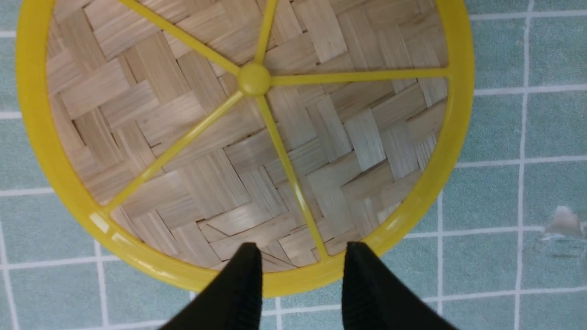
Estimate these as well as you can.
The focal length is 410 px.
dist the surface at <405, 31> to the surface at <319, 31> = 4.1 cm
the surface at <405, 31> distance from viewpoint = 18.8 cm
viewer distance to the surface at <76, 55> = 18.2 cm
the surface at <76, 55> distance from the surface at <475, 211> = 21.2 cm
farther from viewpoint the surface at <542, 56> vs the surface at <243, 287> = the surface at <542, 56>
the surface at <475, 211> minus the surface at <290, 65> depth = 4.9 cm
